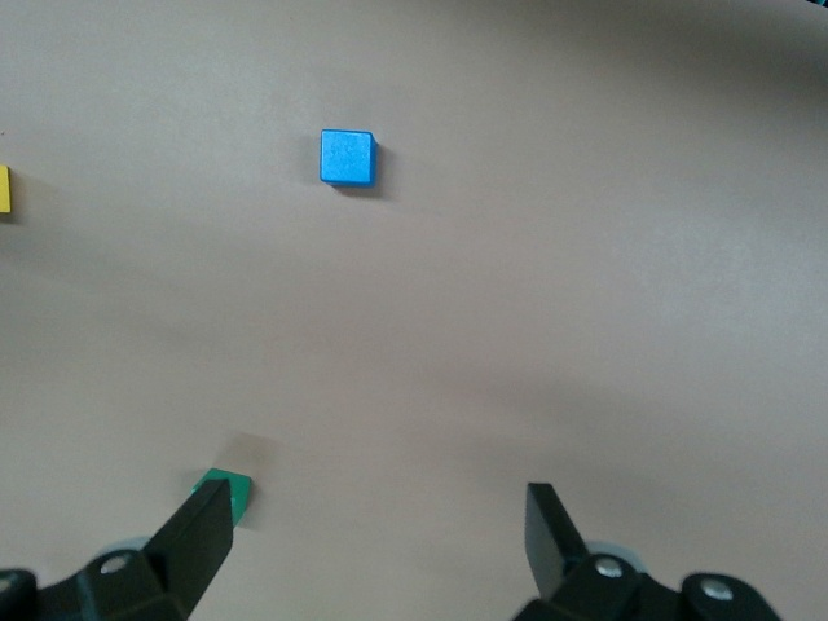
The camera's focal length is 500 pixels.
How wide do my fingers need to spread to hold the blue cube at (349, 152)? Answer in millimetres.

The blue cube at (349, 152): about 52 millimetres.

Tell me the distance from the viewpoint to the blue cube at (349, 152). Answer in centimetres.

Close to 47.8 centimetres.

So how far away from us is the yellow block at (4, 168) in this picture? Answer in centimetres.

Looks like 53.2 centimetres.

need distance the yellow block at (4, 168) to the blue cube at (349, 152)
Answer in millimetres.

Around 382 millimetres, point to point.

